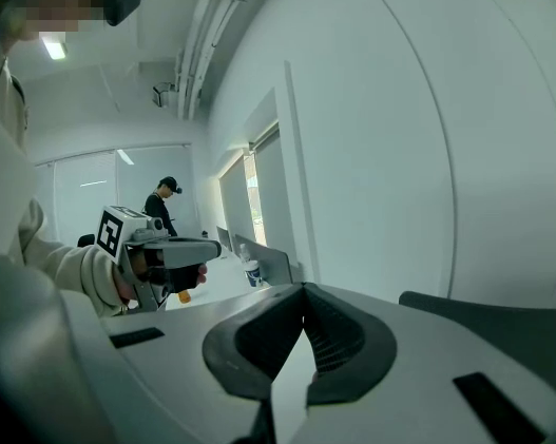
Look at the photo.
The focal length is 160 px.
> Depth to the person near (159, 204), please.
Roughly 1611 mm from the viewpoint.
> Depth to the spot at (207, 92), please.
Roughly 2142 mm from the viewpoint.
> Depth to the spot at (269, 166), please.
Roughly 1076 mm from the viewpoint.
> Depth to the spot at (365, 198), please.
Roughly 410 mm from the viewpoint.
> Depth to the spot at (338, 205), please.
Roughly 496 mm from the viewpoint.
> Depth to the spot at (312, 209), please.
Roughly 598 mm from the viewpoint.
